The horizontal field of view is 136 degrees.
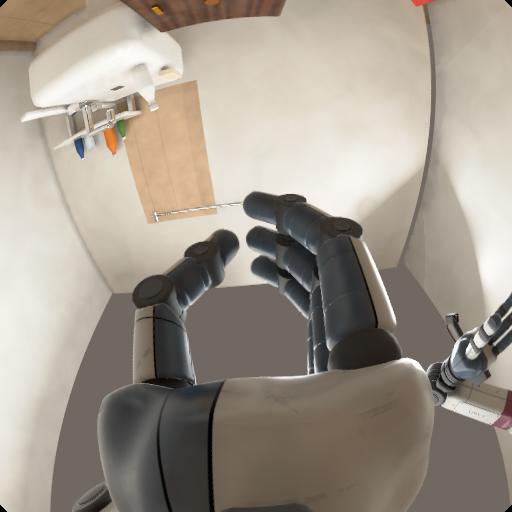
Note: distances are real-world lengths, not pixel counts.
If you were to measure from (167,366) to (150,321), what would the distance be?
0.021m

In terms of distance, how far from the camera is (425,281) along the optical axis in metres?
1.538

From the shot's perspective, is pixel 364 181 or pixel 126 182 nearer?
pixel 126 182

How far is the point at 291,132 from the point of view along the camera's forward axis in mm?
1136

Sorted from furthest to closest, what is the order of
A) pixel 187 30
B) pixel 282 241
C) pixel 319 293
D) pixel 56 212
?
pixel 56 212 > pixel 187 30 > pixel 282 241 > pixel 319 293

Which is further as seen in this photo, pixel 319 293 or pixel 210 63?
pixel 210 63

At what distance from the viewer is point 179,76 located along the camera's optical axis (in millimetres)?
658

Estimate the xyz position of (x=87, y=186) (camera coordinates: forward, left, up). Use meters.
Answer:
(1.210, 1.266, 0.522)

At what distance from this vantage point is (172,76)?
24.80 inches

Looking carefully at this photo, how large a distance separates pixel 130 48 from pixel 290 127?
3.238 feet

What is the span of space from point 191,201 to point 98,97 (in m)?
0.900

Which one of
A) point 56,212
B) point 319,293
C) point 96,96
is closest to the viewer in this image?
point 319,293

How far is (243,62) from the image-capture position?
2.824 ft

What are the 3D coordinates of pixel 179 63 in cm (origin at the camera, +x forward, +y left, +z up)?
(68.1, 36.1, 90.9)

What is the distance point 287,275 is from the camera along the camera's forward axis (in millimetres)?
127

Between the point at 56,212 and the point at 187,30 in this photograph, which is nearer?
the point at 187,30

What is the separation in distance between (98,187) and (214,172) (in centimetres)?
89.8

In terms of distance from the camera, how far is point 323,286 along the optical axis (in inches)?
2.51

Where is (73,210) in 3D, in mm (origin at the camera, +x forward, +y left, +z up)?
(1304, 1512, 377)

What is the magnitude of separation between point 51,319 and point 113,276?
0.784m

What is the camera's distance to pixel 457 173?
99.3 centimetres

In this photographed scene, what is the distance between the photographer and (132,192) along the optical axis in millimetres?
1292

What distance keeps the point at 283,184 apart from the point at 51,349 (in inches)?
80.92
